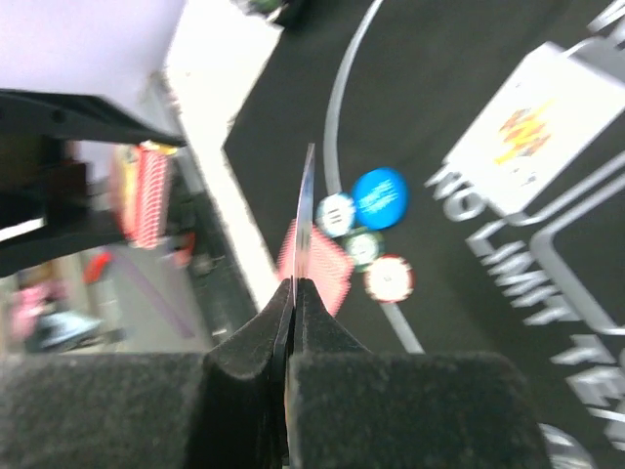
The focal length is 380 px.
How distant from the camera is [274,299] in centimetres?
12.0

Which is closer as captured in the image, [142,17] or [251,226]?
[251,226]

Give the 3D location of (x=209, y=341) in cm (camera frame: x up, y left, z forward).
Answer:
(-15.5, 15.8, 56.8)

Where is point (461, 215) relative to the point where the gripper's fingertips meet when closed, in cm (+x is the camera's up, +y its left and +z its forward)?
(3.5, -11.2, 12.8)

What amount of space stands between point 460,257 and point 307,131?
204mm

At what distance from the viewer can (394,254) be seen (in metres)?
0.322

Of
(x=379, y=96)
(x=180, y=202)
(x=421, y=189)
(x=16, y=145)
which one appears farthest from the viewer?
(x=180, y=202)

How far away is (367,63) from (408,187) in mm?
118

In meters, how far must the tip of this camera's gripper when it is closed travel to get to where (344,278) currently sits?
0.220

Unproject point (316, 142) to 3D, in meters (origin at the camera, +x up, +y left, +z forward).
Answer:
(0.095, -0.001, 0.384)

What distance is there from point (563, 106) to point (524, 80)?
3.0cm

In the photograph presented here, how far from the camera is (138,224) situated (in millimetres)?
265

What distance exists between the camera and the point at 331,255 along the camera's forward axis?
376mm

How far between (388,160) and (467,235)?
0.304ft

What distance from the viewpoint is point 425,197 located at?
0.298 m

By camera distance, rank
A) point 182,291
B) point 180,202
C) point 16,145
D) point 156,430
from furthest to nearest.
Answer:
1. point 182,291
2. point 180,202
3. point 16,145
4. point 156,430

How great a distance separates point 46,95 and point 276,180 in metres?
0.232

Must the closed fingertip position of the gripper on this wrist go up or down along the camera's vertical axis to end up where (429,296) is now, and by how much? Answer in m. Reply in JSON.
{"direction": "down", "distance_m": 0.027}

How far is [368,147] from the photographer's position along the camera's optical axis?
337 mm

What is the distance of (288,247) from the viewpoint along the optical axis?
0.424 meters

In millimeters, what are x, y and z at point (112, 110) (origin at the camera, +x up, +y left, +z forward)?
(95, 153, 285)

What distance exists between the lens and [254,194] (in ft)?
1.536

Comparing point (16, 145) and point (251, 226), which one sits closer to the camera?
point (16, 145)

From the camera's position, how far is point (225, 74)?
1.654 feet

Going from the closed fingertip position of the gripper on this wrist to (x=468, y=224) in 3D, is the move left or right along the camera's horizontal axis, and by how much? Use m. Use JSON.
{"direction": "right", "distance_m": 0.115}

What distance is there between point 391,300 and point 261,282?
0.633 feet

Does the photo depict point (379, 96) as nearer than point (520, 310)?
No
